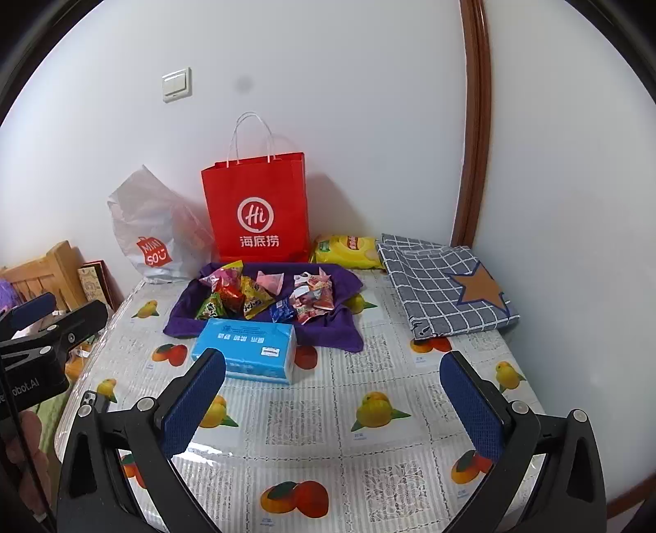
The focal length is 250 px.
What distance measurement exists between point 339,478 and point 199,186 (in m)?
0.708

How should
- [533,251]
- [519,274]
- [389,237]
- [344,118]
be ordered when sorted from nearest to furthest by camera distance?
[533,251] → [519,274] → [344,118] → [389,237]

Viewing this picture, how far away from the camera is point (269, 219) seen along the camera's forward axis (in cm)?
52.8

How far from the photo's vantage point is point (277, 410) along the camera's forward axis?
1.060 feet

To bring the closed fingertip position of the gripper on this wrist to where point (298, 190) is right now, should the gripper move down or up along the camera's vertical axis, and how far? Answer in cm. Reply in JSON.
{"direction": "up", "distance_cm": 21.6}

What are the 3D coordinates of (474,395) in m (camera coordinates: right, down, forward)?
(0.051, 0.042, 0.073)

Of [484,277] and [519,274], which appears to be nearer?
[519,274]

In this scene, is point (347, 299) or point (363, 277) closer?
point (347, 299)

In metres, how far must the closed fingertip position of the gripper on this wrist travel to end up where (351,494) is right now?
0.242

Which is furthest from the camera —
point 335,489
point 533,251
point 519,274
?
point 519,274

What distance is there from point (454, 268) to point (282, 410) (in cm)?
51.0

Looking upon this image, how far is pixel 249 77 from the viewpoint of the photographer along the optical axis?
0.442 m

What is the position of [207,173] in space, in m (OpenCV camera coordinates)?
(-0.267, -0.225, 0.456)

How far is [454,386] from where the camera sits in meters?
0.090

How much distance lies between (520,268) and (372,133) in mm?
482

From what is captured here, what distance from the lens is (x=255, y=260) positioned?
58.8 centimetres

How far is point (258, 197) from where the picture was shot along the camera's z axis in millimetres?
499

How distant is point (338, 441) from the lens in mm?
283

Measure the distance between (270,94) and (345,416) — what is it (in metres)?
0.680

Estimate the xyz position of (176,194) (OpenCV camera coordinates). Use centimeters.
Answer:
(-44.1, -23.8, 58.3)

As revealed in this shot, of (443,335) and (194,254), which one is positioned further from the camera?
(194,254)

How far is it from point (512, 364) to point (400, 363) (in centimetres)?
22.3

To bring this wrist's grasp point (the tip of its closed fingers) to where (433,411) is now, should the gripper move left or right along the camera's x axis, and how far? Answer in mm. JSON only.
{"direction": "right", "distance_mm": 146}

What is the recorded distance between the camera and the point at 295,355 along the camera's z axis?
1.347 feet

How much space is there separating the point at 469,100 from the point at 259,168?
58.2 centimetres

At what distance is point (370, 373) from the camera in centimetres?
37.8

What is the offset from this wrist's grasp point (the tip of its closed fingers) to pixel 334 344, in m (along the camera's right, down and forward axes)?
(0.001, 0.074, 0.289)
